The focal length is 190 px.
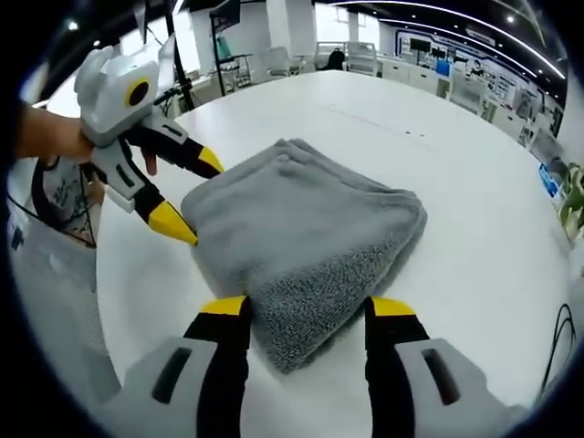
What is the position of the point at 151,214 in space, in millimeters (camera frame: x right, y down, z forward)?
(-120, 1, 122)

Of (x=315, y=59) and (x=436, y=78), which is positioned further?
(x=315, y=59)

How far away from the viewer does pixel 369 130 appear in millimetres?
324

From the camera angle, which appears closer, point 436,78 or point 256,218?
point 256,218

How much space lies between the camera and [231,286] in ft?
0.419

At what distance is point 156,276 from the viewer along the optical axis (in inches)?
6.41

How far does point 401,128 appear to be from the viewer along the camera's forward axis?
33.1 centimetres

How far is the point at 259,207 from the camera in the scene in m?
0.168

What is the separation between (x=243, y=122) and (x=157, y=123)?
27.3 cm

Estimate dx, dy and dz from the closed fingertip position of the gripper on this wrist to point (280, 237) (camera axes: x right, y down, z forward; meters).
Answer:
(-0.027, -0.038, 0.015)

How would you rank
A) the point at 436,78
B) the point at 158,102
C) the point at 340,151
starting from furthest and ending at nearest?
the point at 436,78, the point at 158,102, the point at 340,151

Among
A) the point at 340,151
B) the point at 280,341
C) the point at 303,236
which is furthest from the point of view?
the point at 340,151

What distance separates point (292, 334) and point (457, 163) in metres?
0.360

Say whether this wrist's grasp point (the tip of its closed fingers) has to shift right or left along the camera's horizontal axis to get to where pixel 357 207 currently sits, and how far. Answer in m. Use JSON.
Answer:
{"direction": "right", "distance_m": 0.035}

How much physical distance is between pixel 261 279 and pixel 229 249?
0.137 feet

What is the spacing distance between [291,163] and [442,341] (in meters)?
0.199

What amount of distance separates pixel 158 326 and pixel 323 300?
0.167m

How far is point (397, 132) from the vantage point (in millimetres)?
316

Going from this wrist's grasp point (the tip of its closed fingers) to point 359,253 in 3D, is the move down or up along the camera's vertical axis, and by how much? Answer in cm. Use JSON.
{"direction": "up", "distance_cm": 3.1}

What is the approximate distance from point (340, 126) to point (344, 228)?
0.880ft

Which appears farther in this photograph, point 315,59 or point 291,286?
point 315,59

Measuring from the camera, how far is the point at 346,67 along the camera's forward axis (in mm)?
2015

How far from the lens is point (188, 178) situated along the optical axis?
0.271 meters

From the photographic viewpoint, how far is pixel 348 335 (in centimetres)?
12.4

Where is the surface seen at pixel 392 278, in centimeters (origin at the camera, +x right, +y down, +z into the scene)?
(8.0, 5.7, 14.9)

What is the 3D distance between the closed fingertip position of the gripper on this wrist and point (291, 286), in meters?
0.028

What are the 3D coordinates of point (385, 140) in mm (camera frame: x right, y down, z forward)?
(146, -127, 295)
